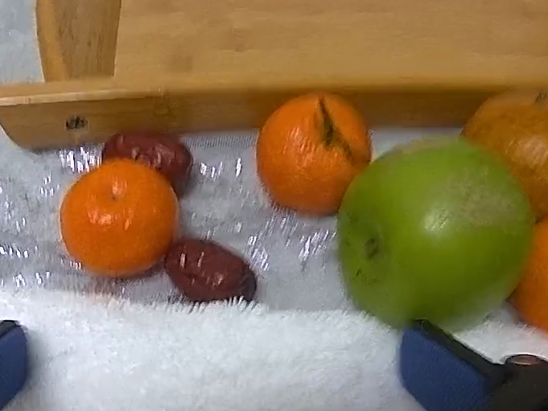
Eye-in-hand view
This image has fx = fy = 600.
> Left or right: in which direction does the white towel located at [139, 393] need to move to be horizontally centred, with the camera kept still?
Right
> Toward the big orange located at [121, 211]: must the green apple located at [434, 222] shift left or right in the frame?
Left
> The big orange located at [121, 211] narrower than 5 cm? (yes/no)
Yes
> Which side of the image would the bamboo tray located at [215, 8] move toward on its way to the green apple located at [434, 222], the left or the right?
Right
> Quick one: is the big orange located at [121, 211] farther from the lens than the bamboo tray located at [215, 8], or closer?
Closer
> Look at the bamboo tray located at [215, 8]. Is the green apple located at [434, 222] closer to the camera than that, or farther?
Closer
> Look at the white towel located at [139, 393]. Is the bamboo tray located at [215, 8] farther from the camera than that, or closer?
Farther
